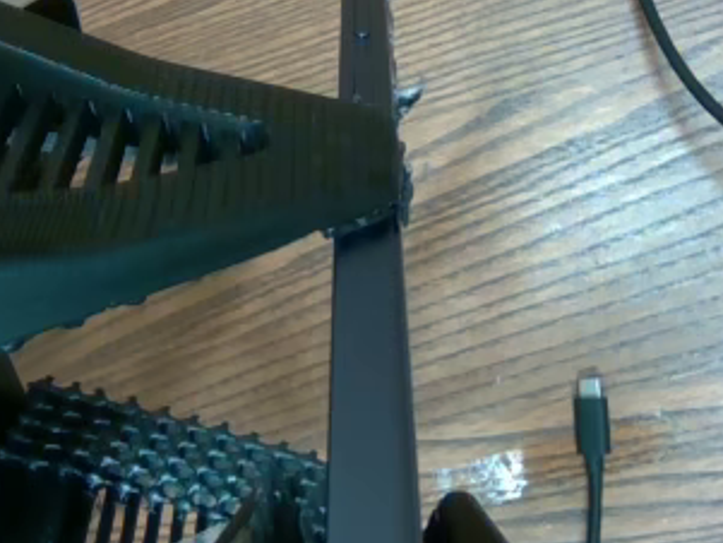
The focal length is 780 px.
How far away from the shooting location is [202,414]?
0.333 meters

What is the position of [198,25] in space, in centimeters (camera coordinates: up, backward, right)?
(11.2, -35.3, -7.4)

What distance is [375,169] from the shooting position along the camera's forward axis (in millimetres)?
89

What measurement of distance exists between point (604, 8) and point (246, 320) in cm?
19.2

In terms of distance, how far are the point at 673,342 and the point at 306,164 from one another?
9.07 inches

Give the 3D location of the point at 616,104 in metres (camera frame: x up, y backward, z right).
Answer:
(0.064, -0.295, 0.098)

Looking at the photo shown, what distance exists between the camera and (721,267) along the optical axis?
0.278m

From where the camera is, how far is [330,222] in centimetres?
8.6

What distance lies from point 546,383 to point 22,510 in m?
0.197

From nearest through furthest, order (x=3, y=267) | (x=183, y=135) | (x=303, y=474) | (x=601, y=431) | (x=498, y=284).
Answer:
1. (x=3, y=267)
2. (x=183, y=135)
3. (x=303, y=474)
4. (x=601, y=431)
5. (x=498, y=284)

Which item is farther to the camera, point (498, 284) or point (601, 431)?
point (498, 284)

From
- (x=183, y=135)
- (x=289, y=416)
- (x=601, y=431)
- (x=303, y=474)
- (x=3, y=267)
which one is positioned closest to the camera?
(x=3, y=267)

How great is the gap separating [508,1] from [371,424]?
0.898ft

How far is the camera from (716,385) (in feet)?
0.904

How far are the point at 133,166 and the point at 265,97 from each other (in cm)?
1.8

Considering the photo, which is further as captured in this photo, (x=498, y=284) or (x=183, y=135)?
(x=498, y=284)

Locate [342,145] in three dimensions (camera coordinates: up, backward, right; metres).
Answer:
(0.015, -0.092, -0.002)

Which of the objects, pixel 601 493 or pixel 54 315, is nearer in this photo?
pixel 54 315

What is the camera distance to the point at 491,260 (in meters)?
0.304

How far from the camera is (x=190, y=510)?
0.477ft

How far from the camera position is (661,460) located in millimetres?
279

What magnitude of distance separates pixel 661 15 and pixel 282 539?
0.276m

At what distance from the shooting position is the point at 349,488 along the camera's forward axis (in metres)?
0.070
